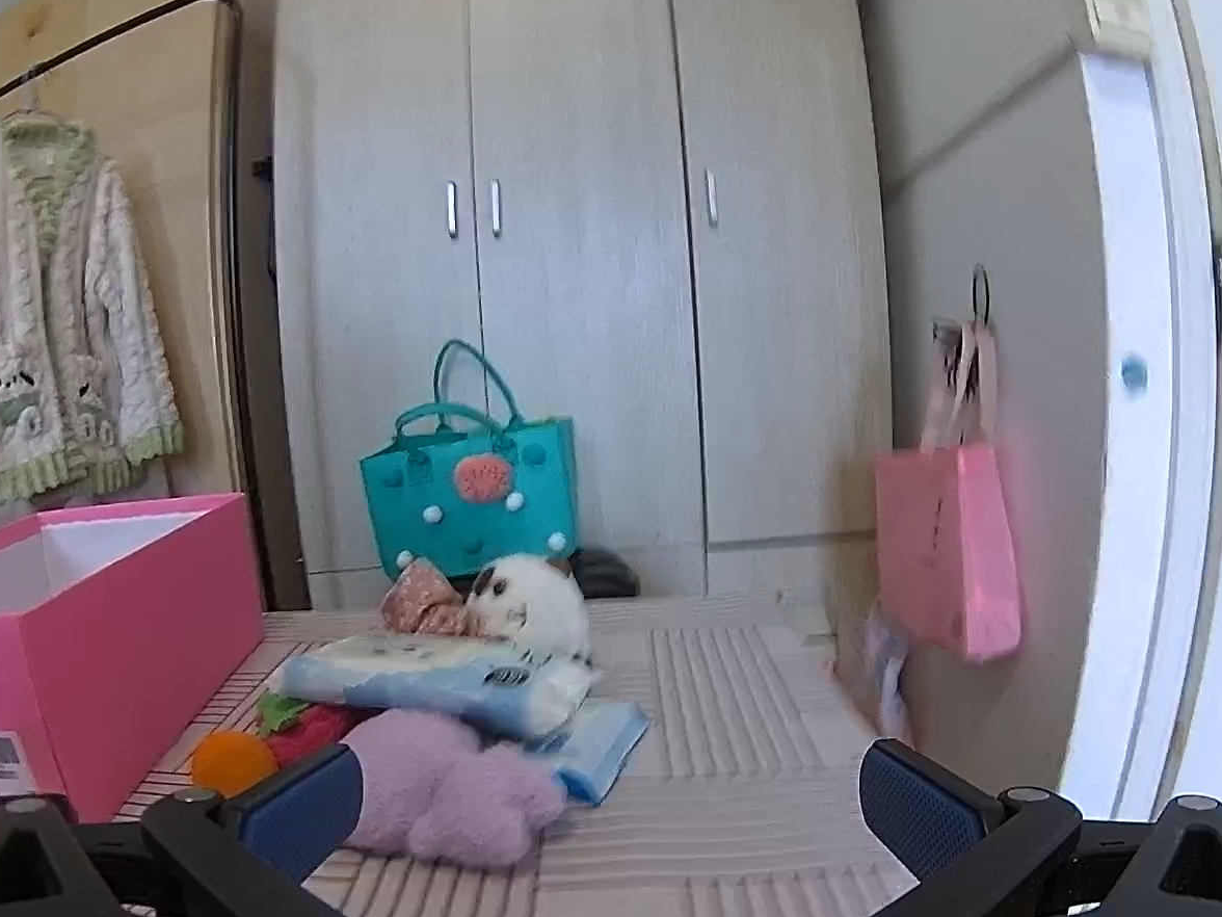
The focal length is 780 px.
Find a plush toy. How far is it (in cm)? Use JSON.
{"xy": [527, 598], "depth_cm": 42.0}
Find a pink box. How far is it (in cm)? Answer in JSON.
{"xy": [48, 654], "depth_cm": 26.8}
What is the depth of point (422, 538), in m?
1.12
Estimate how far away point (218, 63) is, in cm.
114.5
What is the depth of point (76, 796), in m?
0.28
